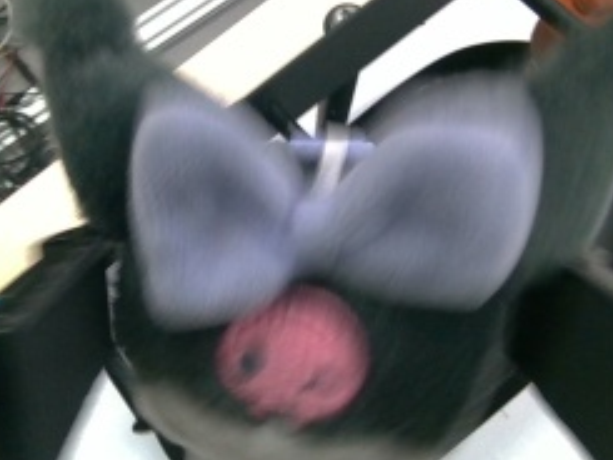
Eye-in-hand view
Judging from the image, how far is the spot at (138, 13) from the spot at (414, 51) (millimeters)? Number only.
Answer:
892
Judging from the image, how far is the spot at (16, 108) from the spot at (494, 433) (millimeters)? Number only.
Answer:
1027
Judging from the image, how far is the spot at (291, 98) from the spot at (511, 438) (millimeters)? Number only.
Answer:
230
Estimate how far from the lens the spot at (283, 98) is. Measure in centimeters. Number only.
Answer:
13.5
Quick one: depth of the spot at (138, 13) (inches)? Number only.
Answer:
41.8
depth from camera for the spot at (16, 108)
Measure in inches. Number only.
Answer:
39.3
